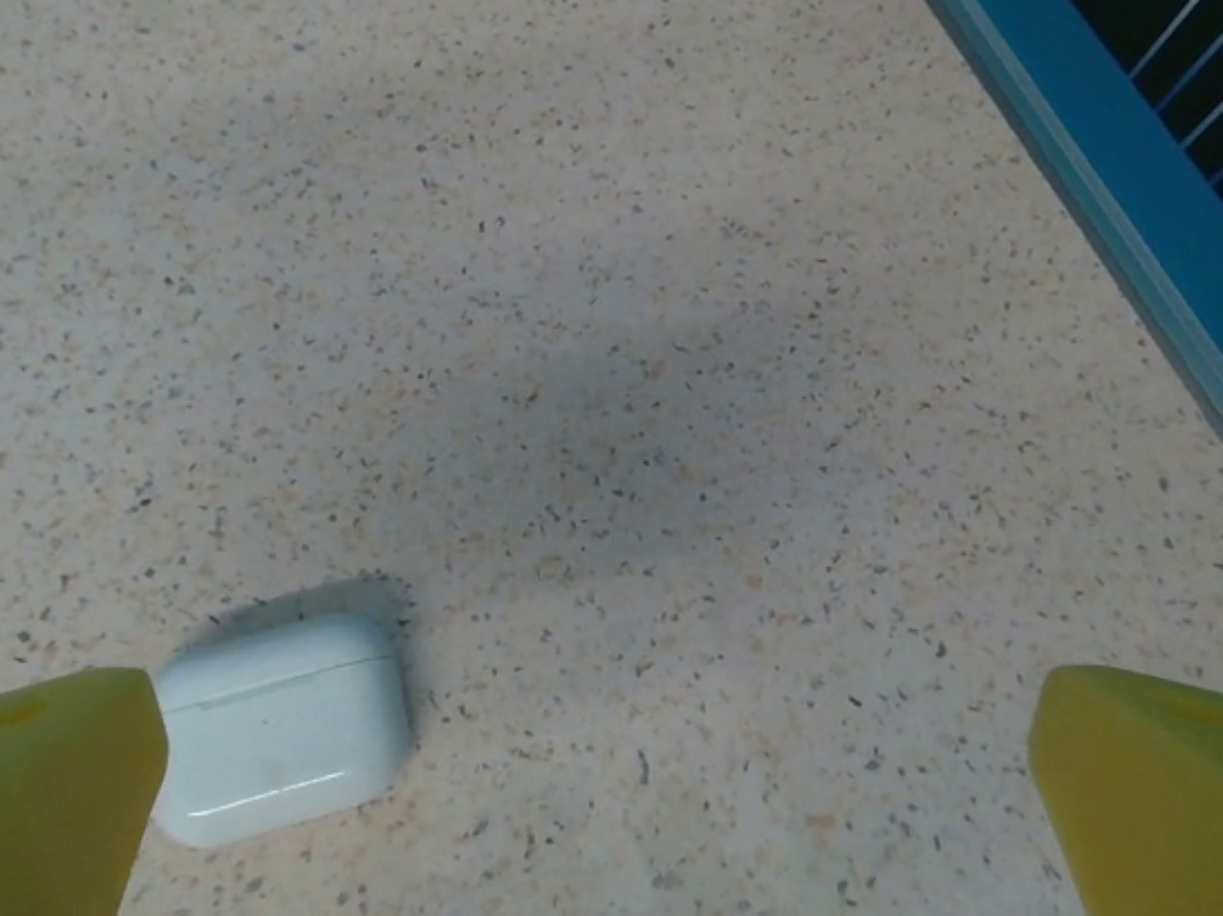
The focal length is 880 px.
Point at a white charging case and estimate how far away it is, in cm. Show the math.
Position in the image: (285, 724)
Edges: (246, 634), (299, 822)
Size in pixels = √((299 − 246)² + (822 − 634)²) = 195 px
Physical size ≈ 4.4 cm
Depth = focal length × physical size / size in pixels = 880 × 4.4 / 195 = 19.9 cm
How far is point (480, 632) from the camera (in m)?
0.230
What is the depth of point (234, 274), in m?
0.275
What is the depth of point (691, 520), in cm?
24.7
